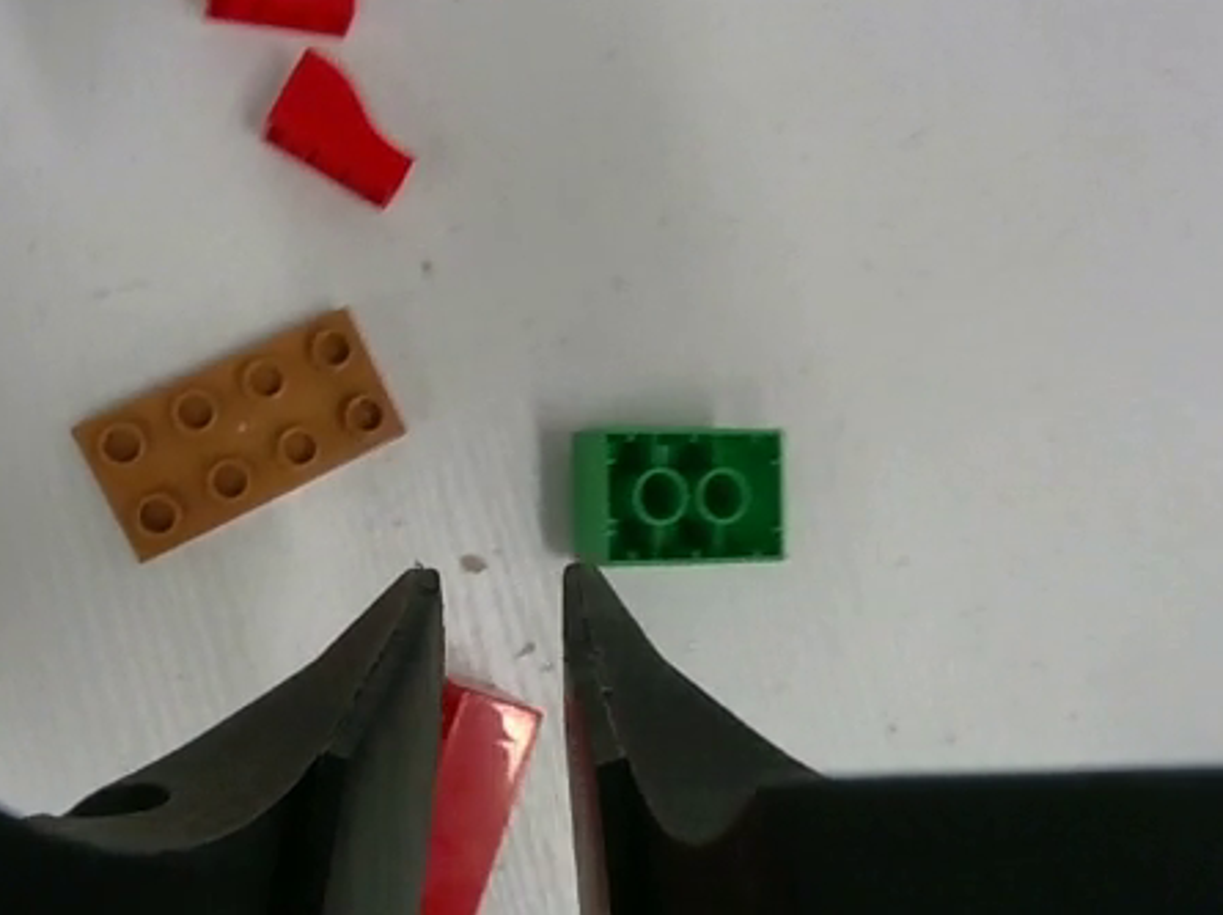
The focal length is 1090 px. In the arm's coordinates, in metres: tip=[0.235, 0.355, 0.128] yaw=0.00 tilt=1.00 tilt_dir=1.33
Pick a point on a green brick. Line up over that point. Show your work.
Green brick: pixel (680, 493)
Spot straight below the gripper: (357, 573)
Gap right in the picture ≈ 0.070 m
Gap up in the picture ≈ 0.017 m
Picture right, in the arm's axes = (cos(yaw), sin(yaw)) = (cos(0.00), sin(0.00)) = (1.000, 0.000)
Picture up, in the arm's axes = (-sin(yaw), cos(yaw)) = (0.000, 1.000)
Move = gap right · picture right + gap up · picture up = 0.070 · (1.000, 0.000) + 0.017 · (0.000, 1.000) = (0.070, 0.017) m
Goal = tip + move = (0.235, 0.355) + (0.070, 0.017) = (0.305, 0.372) m
Distance to move = √(0.070² + 0.017²) = 0.072 m
Already lined up (within 0.02 m)? 0.072 ≥ 0.02, so no
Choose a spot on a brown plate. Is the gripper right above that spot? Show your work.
Brown plate: pixel (240, 435)
Spot straight below the gripper: (357, 573)
Gap right in the picture ≈ -0.027 m
Gap up in the picture ≈ 0.030 m
Picture right, in the arm's axes = (cos(yaw), sin(yaw)) = (cos(0.00), sin(0.00)) = (1.000, 0.000)
Picture up, in the arm's axes = (-sin(yaw), cos(yaw)) = (0.000, 1.000)
Move = gap right · picture right + gap up · picture up = -0.027 · (1.000, 0.000) + 0.030 · (0.000, 1.000) = (-0.027, 0.030) m
Goal = tip + move = (0.235, 0.355) + (-0.027, 0.030) = (0.208, 0.385) m
Distance to move = √((-0.027)² + 0.030²) = 0.040 m
Lined up (within 0.02 m)? 0.040 ≥ 0.02, so no
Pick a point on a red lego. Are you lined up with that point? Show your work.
Red lego: pixel (485, 839)
Spot straight below the gripper: (357, 573)
Gap right in the picture ≈ 0.021 m
Gap up in the picture ≈ -0.055 m
Picture right, in the arm's axes = (cos(yaw), sin(yaw)) = (cos(0.00), sin(0.00)) = (1.000, 0.000)
Picture up, in the arm's axes = (-sin(yaw), cos(yaw)) = (0.000, 1.000)
Move = gap right · picture right + gap up · picture up = 0.021 · (1.000, 0.000) + (-0.055) · (0.000, 1.000) = (0.021, -0.055) m
Goal = tip + move = (0.235, 0.355) + (0.021, -0.055) = (0.256, 0.300) m
Distance to move = √(0.021² + (-0.055)²) = 0.059 m
Lined up (within 0.02 m)? 0.059 ≥ 0.02, so no
